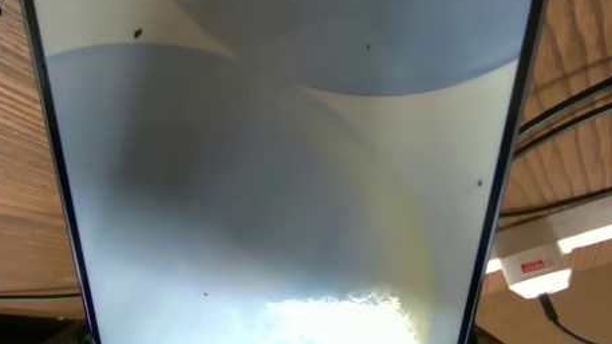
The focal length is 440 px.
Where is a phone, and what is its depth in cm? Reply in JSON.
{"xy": [283, 84], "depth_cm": 6.4}
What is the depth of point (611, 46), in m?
0.176
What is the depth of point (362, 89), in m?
0.064
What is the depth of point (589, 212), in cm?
36.0
